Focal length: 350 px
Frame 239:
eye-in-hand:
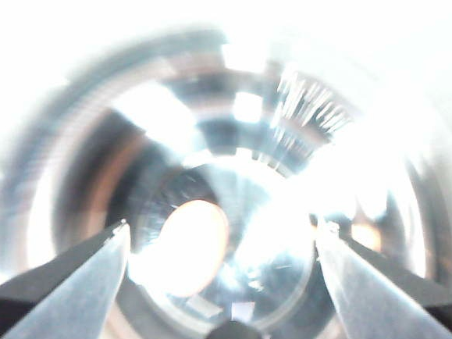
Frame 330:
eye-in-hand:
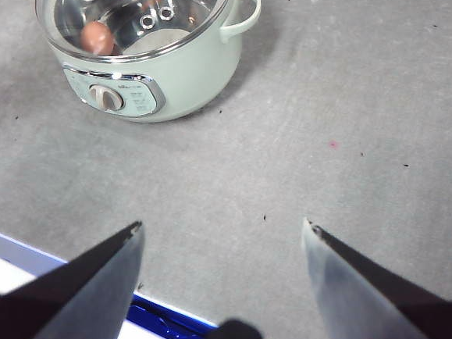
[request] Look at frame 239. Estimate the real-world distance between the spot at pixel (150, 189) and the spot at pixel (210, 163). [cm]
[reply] 5.1
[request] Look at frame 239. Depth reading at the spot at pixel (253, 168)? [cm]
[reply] 28.2
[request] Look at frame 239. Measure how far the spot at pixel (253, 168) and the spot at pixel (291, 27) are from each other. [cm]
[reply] 11.9
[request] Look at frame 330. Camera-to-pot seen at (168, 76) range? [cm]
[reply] 39.5
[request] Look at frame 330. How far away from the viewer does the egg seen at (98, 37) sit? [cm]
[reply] 45.1
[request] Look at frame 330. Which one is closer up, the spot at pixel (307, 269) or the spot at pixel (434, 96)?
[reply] spot at pixel (307, 269)
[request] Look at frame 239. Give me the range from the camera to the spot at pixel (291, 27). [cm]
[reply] 28.4
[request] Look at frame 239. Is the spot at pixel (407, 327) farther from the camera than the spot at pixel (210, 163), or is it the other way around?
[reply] spot at pixel (210, 163)
